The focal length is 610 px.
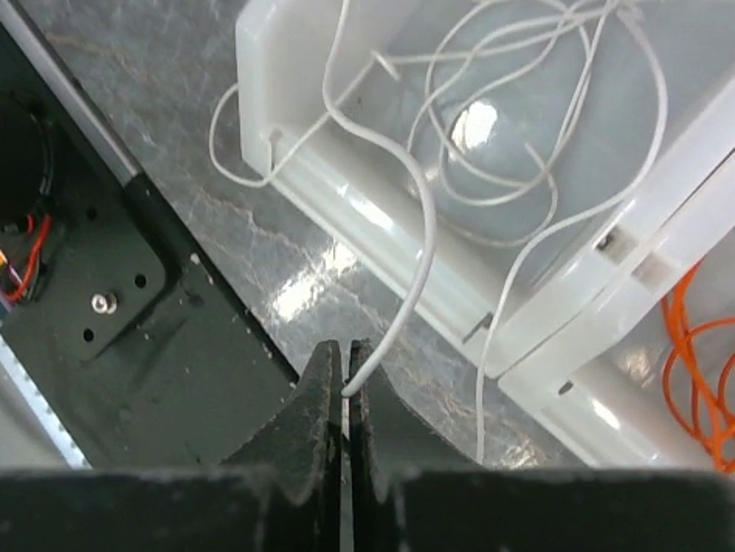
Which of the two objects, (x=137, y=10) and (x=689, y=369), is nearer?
(x=689, y=369)

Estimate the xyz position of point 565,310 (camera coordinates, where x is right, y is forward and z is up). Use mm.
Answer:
(49, 151, -9)

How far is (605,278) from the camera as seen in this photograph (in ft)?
0.467

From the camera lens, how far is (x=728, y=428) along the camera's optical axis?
7.27 inches

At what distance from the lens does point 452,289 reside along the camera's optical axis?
0.190m

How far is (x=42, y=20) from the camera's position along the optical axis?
11.20 inches

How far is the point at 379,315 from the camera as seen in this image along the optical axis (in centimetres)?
24.2

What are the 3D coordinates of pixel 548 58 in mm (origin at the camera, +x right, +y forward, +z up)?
(63, 214, 76)

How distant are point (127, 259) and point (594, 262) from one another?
0.663 feet

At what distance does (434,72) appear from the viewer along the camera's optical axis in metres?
0.226

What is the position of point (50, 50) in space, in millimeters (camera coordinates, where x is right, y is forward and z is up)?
(-151, 285, 107)

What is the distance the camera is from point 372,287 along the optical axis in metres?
0.243

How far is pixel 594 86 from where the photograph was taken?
210 millimetres

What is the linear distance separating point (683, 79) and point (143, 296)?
0.226 m

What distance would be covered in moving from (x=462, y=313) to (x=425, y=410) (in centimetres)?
6.4

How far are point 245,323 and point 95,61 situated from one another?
14.1 cm

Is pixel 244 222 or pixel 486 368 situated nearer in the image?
pixel 486 368

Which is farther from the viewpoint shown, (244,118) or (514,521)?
(244,118)

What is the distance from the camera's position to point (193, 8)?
25.9 cm

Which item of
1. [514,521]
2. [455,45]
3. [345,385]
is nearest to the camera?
[514,521]

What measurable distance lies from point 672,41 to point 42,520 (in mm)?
226

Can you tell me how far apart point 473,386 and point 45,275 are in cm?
20.5

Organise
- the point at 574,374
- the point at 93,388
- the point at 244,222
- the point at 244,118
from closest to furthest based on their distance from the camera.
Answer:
1. the point at 574,374
2. the point at 244,118
3. the point at 244,222
4. the point at 93,388
